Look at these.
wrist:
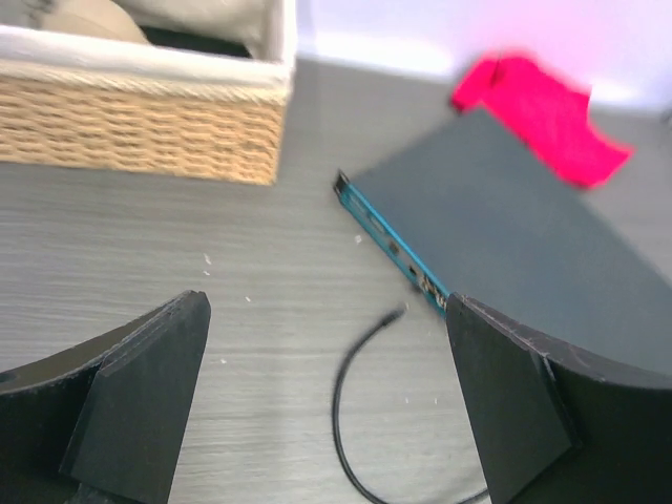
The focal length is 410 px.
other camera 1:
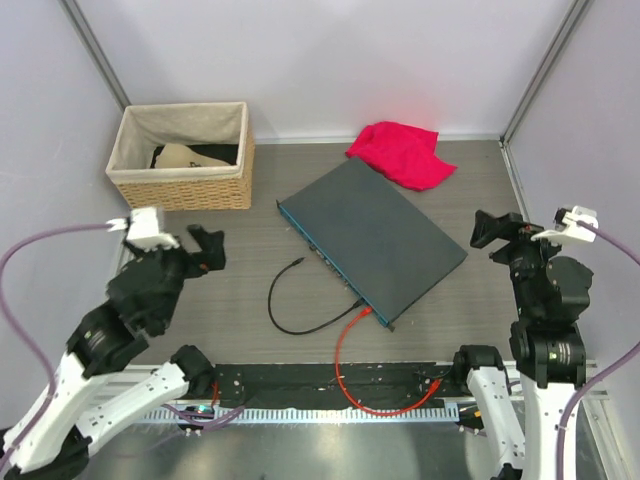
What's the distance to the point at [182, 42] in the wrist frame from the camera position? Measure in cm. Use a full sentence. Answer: The distance from the camera to the point at [182, 42] in the wrist frame is 56.6 centimeters.
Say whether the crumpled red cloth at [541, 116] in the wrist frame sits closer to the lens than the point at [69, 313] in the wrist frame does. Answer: no
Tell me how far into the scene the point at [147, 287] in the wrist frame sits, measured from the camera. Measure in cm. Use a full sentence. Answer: The distance between the lens and the point at [147, 287] in the wrist frame is 44.3 centimeters.
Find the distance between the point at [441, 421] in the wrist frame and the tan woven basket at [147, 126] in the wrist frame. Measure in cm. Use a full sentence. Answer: The distance from the point at [441, 421] in the wrist frame to the tan woven basket at [147, 126] in the wrist frame is 44.6 centimeters.
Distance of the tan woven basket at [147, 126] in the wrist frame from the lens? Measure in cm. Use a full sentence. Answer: In camera coordinates, the tan woven basket at [147, 126] in the wrist frame has a depth of 42.8 centimeters.
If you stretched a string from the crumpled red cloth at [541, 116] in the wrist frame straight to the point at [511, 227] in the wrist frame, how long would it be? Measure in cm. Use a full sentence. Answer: The vector from the crumpled red cloth at [541, 116] in the wrist frame to the point at [511, 227] in the wrist frame has a length of 25.2 centimeters.
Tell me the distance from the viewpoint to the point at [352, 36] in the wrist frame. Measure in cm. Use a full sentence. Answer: As far as I can tell, the point at [352, 36] in the wrist frame is 66.6 centimeters from the camera.
